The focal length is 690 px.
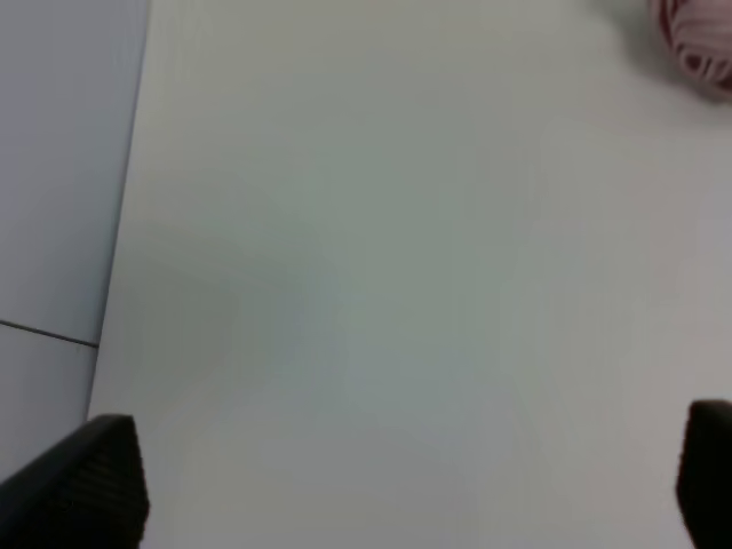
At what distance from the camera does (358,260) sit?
0.476 metres

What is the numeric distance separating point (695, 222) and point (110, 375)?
0.404 metres

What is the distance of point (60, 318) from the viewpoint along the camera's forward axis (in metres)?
0.483

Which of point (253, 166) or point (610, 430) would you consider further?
point (253, 166)

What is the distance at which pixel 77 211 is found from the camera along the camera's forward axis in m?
0.500

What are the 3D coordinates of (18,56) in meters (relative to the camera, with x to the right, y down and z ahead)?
(-0.227, -0.143, 0.450)

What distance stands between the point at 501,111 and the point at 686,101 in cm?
11.8

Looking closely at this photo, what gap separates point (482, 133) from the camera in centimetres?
48.0

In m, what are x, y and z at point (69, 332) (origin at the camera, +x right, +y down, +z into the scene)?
(-0.213, 0.037, 0.491)

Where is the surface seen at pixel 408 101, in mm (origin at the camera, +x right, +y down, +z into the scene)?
(26, -128, 499)

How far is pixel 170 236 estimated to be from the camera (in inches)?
20.21

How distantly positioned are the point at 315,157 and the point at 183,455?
0.226 metres

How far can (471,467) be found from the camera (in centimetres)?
42.3

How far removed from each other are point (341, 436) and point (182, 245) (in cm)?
18.5

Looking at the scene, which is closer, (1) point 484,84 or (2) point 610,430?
(2) point 610,430

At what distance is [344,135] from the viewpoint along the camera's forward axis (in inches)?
19.83

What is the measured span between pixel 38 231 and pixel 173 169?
0.354ft

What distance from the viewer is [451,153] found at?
0.481 metres

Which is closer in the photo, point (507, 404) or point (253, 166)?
point (507, 404)

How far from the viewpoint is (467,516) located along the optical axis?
16.38 inches

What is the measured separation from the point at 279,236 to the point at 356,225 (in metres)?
0.056
